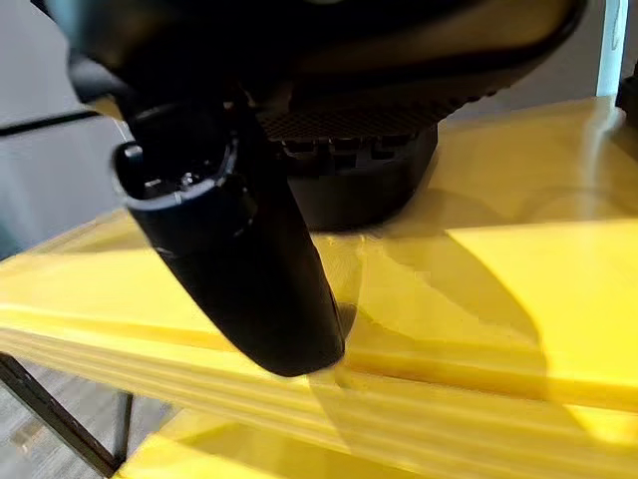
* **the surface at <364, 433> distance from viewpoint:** 10.8 cm.
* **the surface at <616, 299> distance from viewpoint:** 10.7 cm.
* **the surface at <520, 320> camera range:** 10.9 cm.
